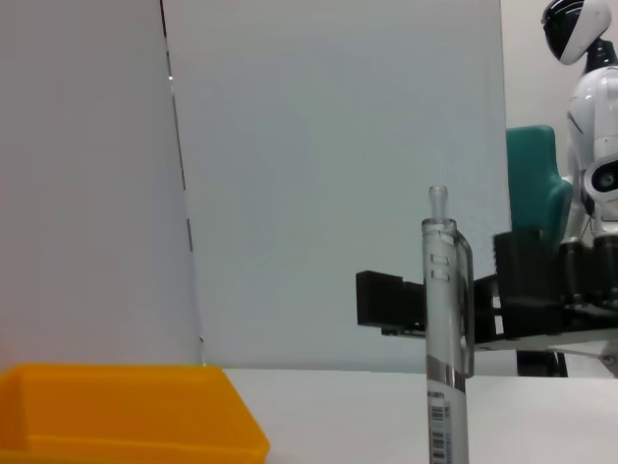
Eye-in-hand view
**i need the depth for the spot at (538,108)**
approx. 225.5 cm

**Can you tell how far the spot at (345,153) is from the camera?**
approx. 71.7 cm

**Answer this for the image: the spot at (147,165) closer to the camera than the spot at (583,145)? True or false?**
true

**Is the spot at (30,36) less than 100 cm away from where the picture was taken? True or false?**
true

